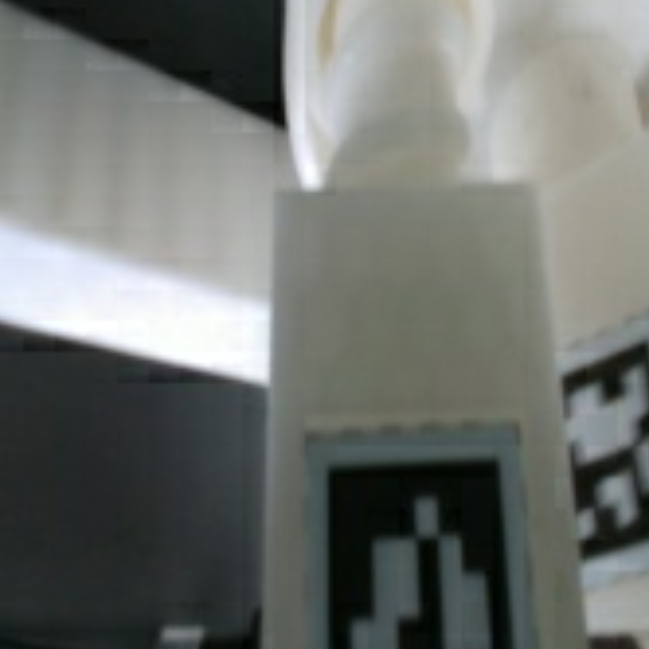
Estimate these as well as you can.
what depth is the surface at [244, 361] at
14.9 centimetres
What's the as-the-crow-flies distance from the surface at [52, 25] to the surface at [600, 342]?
11.8 centimetres
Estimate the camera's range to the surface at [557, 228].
12.1 centimetres
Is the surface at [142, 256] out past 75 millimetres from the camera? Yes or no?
yes
